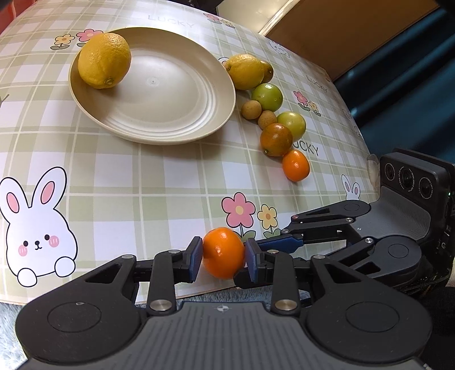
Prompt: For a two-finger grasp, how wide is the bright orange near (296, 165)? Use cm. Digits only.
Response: 3.5

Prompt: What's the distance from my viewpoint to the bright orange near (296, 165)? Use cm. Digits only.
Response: 25.5

